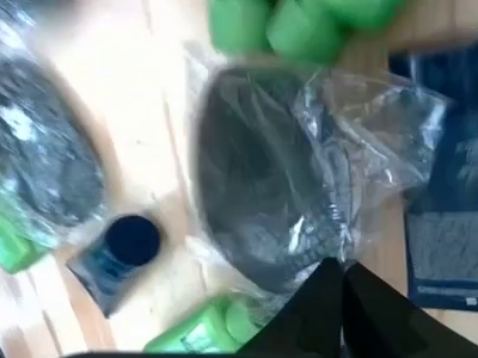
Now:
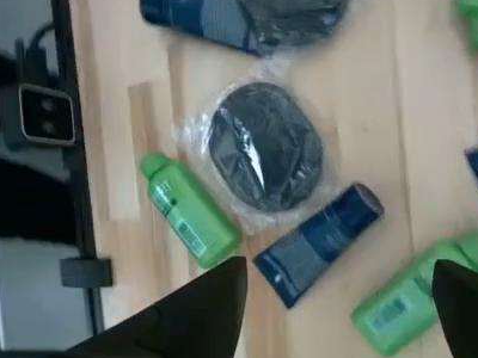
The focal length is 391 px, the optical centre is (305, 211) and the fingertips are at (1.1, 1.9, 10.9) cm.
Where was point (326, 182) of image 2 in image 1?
[106, 198]
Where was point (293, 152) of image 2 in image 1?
[63, 161]
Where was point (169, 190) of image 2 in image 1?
out of view
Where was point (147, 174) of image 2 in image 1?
out of view
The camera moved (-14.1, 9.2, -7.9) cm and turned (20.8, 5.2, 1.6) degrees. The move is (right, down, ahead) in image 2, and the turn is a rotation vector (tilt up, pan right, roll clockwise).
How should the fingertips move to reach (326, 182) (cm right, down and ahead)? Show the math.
Same point in image 1: (106, 198)
Lens distortion: small
With the camera's turn undone = (106, 198) rotated by (-20.8, -5.2, -1.6) degrees = (46, 355)
Parallax in x = 46 − 326 = -280 px
Pixels from centre = 46 − 305 = -259 px
Depth = (focal length × move right − pixels from centre × move ahead) ÷ parallax = (391 × (-14.1) − (-259) × (-7.9)) ÷ (-280) = (-5513.1 − 2046.1) ÷ (-280) = -7559.2 ÷ (-280) = 27.0 cm
Right of the camera = (x − centre x) × depth ÷ focal length = (326 − 305) × 27.0 ÷ 391 = 1.5 cm
Down from the camera = (y − centre y) × depth ÷ focal length = (182 − 211) × 27.0 ÷ 391 = -2.0 cm
Offset = (right, down, depth) − fingertips = (1.5, -2.0, 27.0) − (1.1, 1.9, 10.9) = (0.4, -3.9, 16.1) cm
Between the fingers? no
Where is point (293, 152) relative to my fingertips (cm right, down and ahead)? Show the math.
Same point in image 1: (63, 161)
Lens distortion: small
With the camera's turn undone = (63, 161) rotated by (-20.8, -5.2, -1.6) degrees = (5, 315)
Parallax in x = 5 − 293 = -288 px
Pixels from centre = 5 − 305 = -300 px
Depth = (focal length × move right − pixels from centre × move ahead) ÷ parallax = (391 × (-14.1) − (-300) × (-7.9)) ÷ (-288) = (-5513.1 − 2370) ÷ (-288) = -7883.1 ÷ (-288) = 27.4 cm
Right of the camera = (x − centre x) × depth ÷ focal length = (293 − 305) × 27.4 ÷ 391 = -0.8 cm
Down from the camera = (y − centre y) × depth ÷ focal length = (152 − 211) × 27.4 ÷ 391 = -4.1 cm
Offset = (right, down, depth) − fingertips = (-0.8, -4.1, 27.4) − (1.1, 1.9, 10.9) = (-1.9, -6.0, 16.5) cm
Between the fingers? no
